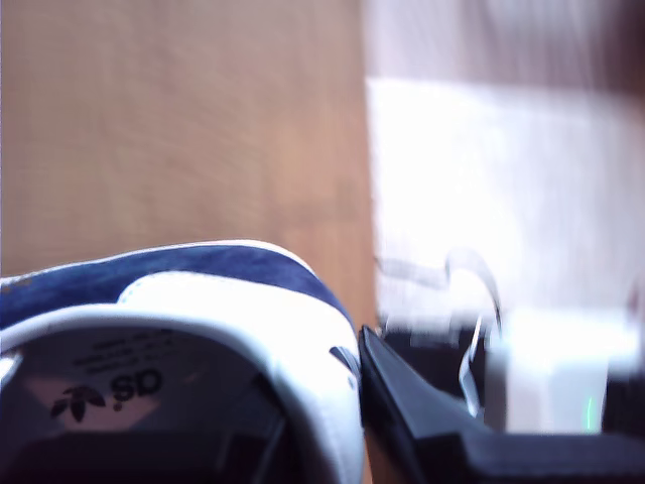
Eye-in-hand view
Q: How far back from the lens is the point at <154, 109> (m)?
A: 0.217 metres
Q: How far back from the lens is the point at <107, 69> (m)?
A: 0.211 metres
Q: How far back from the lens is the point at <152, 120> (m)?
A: 0.217 metres
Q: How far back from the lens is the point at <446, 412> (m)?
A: 0.084 metres
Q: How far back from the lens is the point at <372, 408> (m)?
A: 0.103 metres
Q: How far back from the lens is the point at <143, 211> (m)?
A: 0.215 metres
